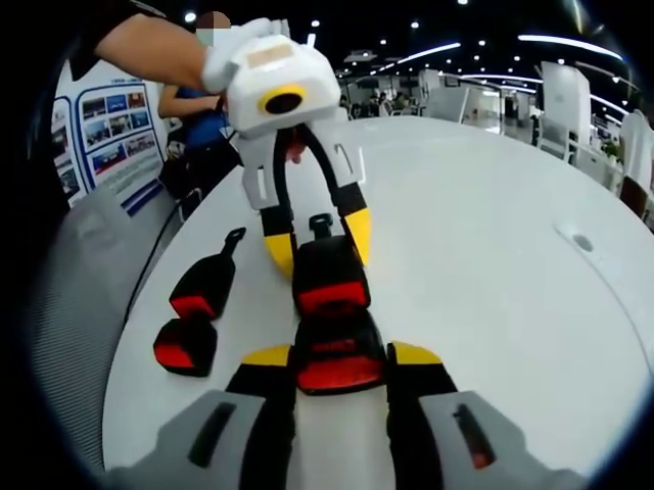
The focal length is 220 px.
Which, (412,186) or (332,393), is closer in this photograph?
(332,393)

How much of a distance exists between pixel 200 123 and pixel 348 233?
995 mm

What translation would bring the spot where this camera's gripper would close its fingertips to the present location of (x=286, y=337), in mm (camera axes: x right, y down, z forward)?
(-40, 2, 19)

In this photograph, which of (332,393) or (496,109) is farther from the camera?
(496,109)

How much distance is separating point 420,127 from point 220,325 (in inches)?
40.48

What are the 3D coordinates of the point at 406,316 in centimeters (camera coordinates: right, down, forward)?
(5.0, 4.8, 14.2)

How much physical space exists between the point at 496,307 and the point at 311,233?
202 mm

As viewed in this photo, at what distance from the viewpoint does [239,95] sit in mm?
83

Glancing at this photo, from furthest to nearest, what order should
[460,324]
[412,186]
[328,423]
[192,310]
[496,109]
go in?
1. [496,109]
2. [412,186]
3. [192,310]
4. [460,324]
5. [328,423]

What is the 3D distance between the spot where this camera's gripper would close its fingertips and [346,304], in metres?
0.028

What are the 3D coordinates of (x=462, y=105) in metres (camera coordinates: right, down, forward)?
(0.768, -0.877, 0.923)

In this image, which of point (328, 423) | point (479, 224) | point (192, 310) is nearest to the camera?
point (328, 423)

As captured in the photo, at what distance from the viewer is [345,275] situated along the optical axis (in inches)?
5.58

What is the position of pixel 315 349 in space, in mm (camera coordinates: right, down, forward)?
(-11, 53, 106)

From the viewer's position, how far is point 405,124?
92.3 cm

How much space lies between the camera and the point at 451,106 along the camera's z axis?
1026mm

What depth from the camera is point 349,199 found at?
0.542 ft

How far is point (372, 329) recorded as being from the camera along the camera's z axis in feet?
0.379

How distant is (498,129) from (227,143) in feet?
20.271

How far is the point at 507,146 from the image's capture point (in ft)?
1.652

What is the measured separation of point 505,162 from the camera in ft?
1.203

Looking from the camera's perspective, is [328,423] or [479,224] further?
[479,224]

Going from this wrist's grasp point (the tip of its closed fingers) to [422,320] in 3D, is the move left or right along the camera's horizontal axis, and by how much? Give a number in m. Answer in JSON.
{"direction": "right", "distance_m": 0.056}

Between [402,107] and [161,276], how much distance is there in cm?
621.6

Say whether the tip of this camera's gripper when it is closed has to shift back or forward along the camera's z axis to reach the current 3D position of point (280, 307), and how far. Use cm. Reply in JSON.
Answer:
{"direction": "forward", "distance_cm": 4.2}

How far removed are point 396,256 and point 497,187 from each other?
25.2 cm

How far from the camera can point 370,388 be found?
0.331 feet
